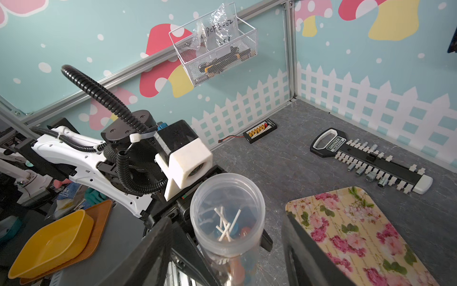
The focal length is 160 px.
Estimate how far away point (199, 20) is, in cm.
54.0
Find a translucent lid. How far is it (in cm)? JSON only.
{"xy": [229, 193], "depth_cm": 13.1}
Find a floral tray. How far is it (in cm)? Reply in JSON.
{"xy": [343, 221], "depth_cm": 41.2}
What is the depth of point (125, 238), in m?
0.582
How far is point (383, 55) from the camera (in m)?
0.474
